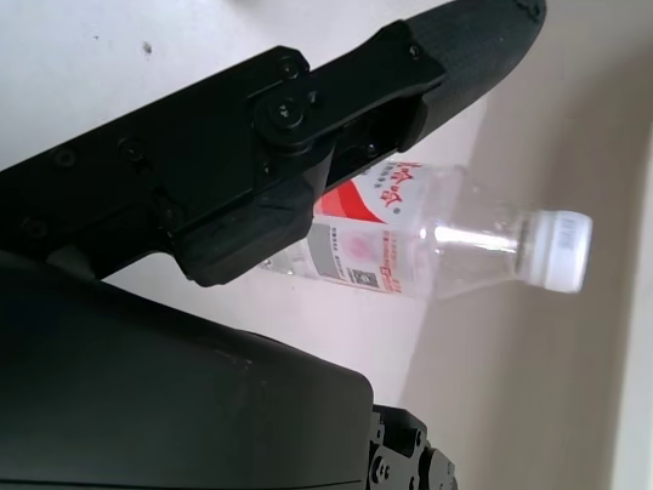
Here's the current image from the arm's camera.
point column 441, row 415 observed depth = 56 cm
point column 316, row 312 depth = 35 cm
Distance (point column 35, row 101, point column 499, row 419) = 53 cm
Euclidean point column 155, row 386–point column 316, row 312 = 29 cm
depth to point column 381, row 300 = 46 cm
